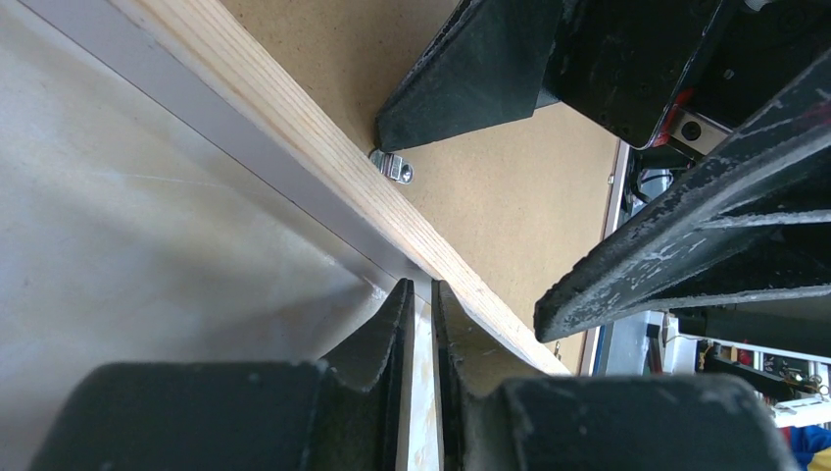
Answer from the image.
Give me the side offset to the small metal clip @ (x=396, y=169), measured from the fingertips. Report lengths in centimetres.
Answer:
left: 0.9
After a 6 cm push forward along its pointing axis, is the end effector still shy of the small metal clip @ (x=396, y=169)?
Answer:
No.
